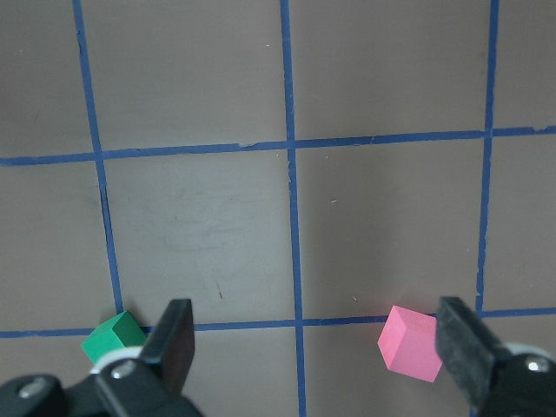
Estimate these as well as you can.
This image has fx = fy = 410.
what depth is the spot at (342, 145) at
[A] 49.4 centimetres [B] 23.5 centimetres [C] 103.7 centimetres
[A]
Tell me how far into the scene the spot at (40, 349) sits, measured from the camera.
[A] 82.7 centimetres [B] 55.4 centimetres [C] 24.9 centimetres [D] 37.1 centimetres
[B]
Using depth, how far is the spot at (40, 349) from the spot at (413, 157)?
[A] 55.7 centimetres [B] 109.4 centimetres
[A]
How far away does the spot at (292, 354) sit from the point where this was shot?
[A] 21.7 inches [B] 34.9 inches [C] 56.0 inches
[A]
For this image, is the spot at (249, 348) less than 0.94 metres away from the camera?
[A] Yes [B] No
[A]
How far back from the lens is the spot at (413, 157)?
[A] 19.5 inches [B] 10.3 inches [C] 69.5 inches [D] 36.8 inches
[A]
